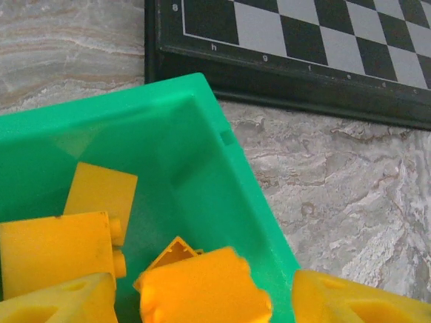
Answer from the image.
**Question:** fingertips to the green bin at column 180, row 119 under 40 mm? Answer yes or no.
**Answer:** no

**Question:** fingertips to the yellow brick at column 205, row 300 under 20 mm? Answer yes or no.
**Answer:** yes

